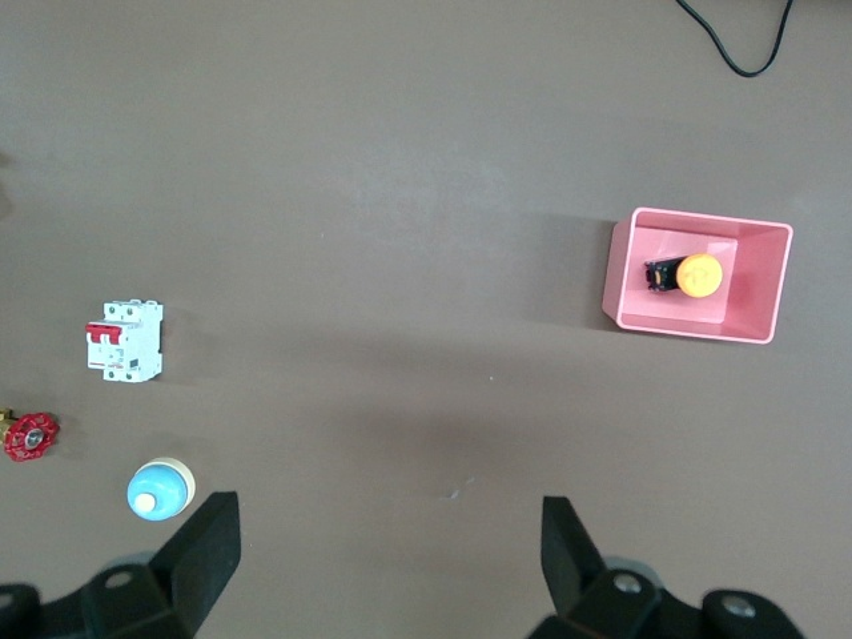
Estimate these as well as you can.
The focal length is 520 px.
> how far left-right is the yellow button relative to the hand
Roughly 9.8 inches right.
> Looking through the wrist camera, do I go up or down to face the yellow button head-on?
It's up.
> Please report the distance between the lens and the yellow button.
It's about 17.7 inches away.
